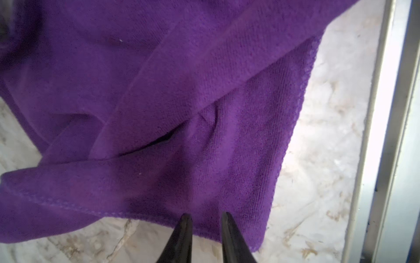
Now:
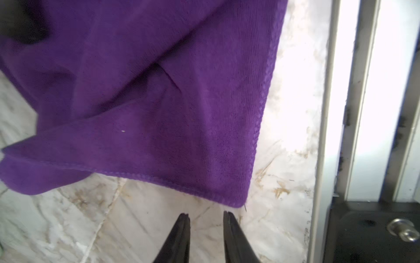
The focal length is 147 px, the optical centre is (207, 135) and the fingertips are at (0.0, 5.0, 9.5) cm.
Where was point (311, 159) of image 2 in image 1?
[342, 222]
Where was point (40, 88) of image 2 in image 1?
[52, 129]
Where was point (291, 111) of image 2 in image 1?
[326, 176]
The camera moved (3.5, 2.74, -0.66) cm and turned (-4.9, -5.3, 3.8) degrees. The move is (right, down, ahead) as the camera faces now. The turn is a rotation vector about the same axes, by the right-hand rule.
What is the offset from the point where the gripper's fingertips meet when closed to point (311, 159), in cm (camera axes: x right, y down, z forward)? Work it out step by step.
In image 1: (342, 222)
Lens distortion: small
Corrected for the turn = (342, 222) rotated by (4.9, 5.3, -3.8) degrees = (368, 203)
Shift in x = 368 − 311 = 57 px
Pixels from centre = 368 − 207 = 161 px
Depth = (focal length × move right − pixels from centre × move ahead) / shift = (147 × 3.5 − 161 × (-0.66)) / 57 = (514.5 − (-106.26)) / 57 = 620.76 / 57 = 10.9 cm
Right of the camera = (x − centre x) × depth / focal length = (311 − 207) × 10.9 / 147 = 7.7 cm
Down from the camera = (y − centre y) × depth / focal length = (159 − 135) × 10.9 / 147 = 1.8 cm
From the fingertips = (right, down, depth) − fingertips = (7.7, 1.8, 10.9) − (0.0, 5.0, 9.5) = (7.7, -3.2, 1.4) cm
Would the fingertips close on that exact spot? no
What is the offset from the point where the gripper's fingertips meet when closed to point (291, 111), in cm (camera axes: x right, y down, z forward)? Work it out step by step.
In image 1: (326, 176)
Lens distortion: small
Corrected for the turn = (326, 176) rotated by (4.9, 5.3, -3.8) degrees = (350, 157)
Shift in x = 350 − 291 = 59 px
Pixels from centre = 350 − 207 = 143 px
Depth = (focal length × move right − pixels from centre × move ahead) / shift = (147 × 3.5 − 143 × (-0.66)) / 59 = (514.5 − (-94.38)) / 59 = 608.88 / 59 = 10.3 cm
Right of the camera ≈ 5.9 cm
Down from the camera ≈ -1.5 cm
From the fingertips = (right, down, depth) − fingertips = (5.9, -1.5, 10.3) − (0.0, 5.0, 9.5) = (5.9, -6.5, 0.8) cm
Would the fingertips close on that exact spot? no
